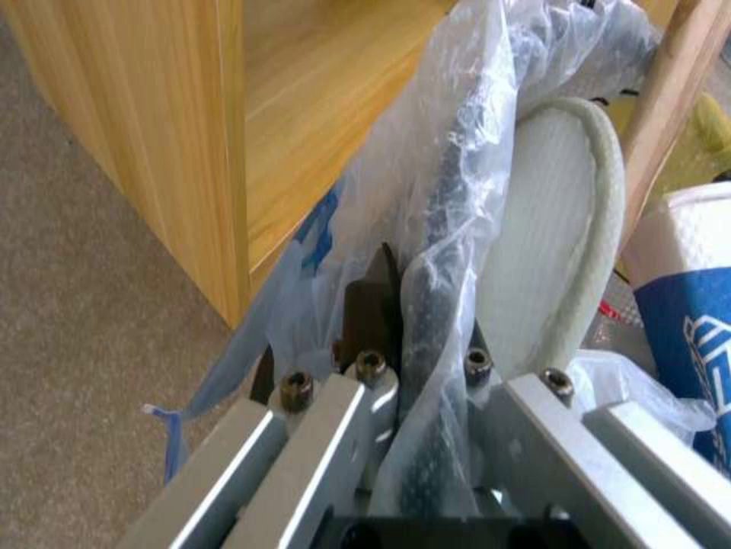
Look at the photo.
Operator: Compute the depth of the spot at pixel (97, 450) in camera coordinates.
Robot: 33.6 cm.
Operator: Which has the larger depth value, the spot at pixel (42, 33) or the spot at pixel (665, 79)?
Robot: The spot at pixel (42, 33).
Operator: How far is the wooden stick at (670, 99) located from the spot at pixel (42, 33)?
Robot: 49.8 cm.
Operator: Can you tell how far the wooden stick at (670, 99) is from the camera?
Robot: 14.6 cm.
Operator: Depth of the spot at pixel (95, 107) from the viewer?
Robot: 35.3 cm.
Operator: how about the spot at pixel (135, 273), is it farther than 30 cm from the camera
Robot: Yes.
